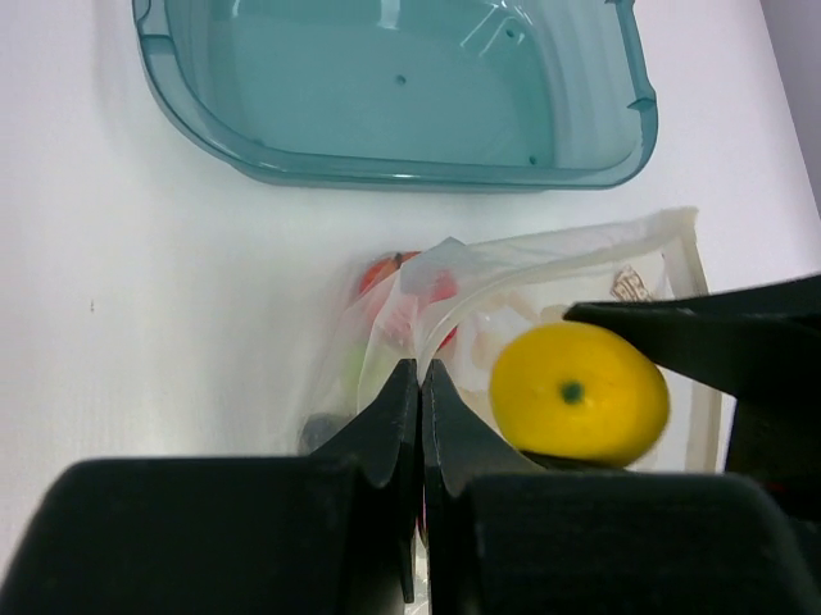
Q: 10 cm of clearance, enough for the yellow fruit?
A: yes
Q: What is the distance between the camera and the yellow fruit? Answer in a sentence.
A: It's roughly 16 cm from the lens.
